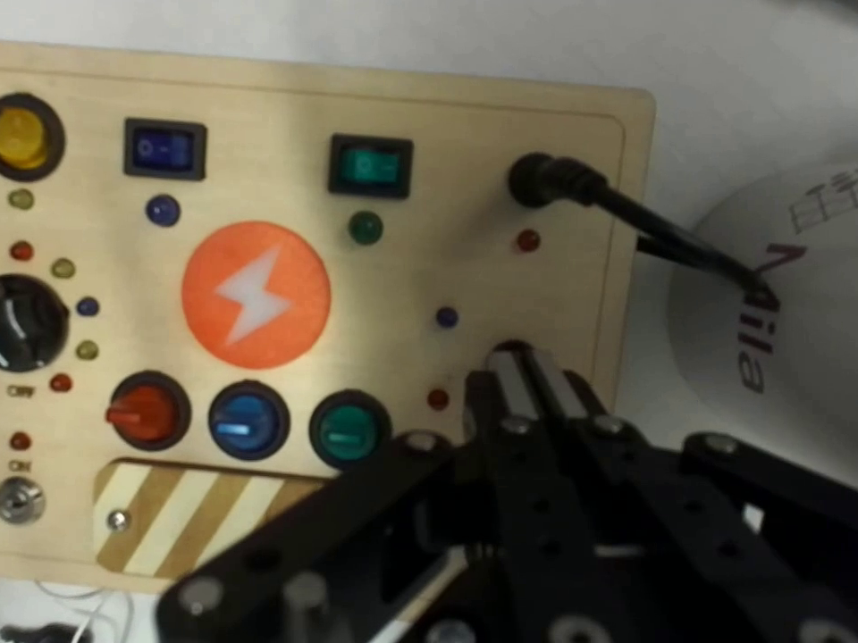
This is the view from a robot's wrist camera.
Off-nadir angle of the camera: 9°
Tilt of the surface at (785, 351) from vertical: 2°
